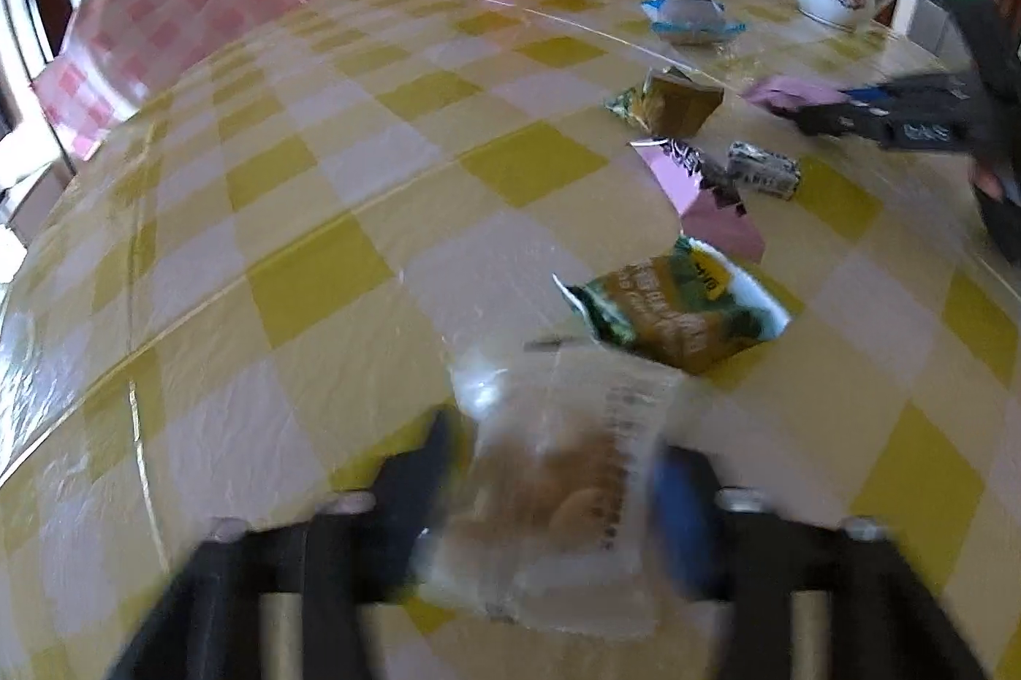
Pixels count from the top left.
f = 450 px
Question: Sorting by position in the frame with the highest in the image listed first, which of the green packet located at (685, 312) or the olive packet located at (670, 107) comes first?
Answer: the olive packet

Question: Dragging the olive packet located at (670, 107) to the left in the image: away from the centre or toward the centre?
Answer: toward the centre

